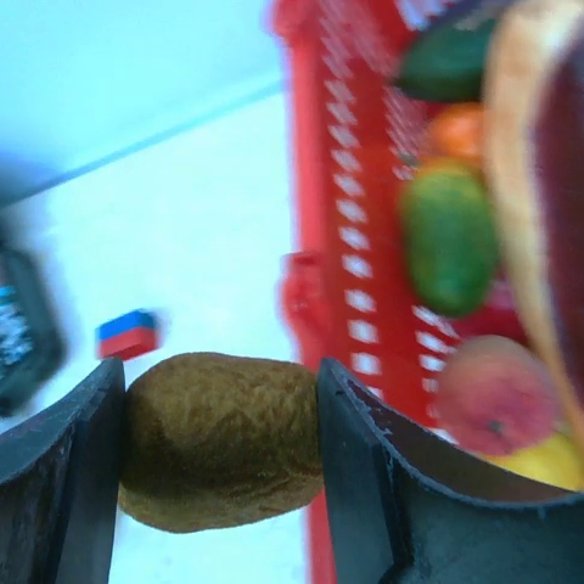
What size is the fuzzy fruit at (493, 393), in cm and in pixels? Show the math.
Actual size: about 6.3 cm
Edge pixels: (480, 337), (507, 454)
Size in the image = sqrt((507 - 480)^2 + (454 - 337)^2) = 120 px
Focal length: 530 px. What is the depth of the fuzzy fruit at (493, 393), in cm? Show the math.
Depth = focal length * actual size / size in the image = 530 * 6.3 / 120 = 27.8 cm
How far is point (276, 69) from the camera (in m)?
0.61
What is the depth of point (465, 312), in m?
0.28
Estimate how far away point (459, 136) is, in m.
0.34
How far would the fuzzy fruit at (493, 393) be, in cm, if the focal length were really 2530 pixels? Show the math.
Depth = focal length * actual size / size in the image = 2530 * 6.3 / 120 = 132.8 cm
